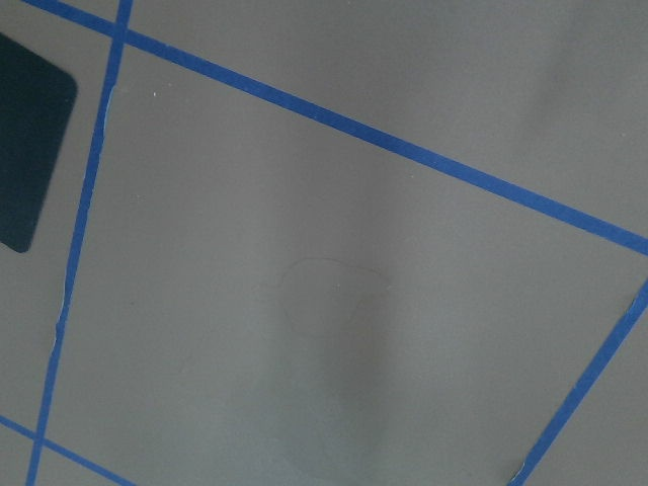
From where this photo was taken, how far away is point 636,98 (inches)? roughly 11 inches
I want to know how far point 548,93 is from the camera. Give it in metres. roughly 0.29 metres
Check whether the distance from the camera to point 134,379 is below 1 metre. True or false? true
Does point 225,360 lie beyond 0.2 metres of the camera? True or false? true
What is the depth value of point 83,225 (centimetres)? roughly 38 centimetres
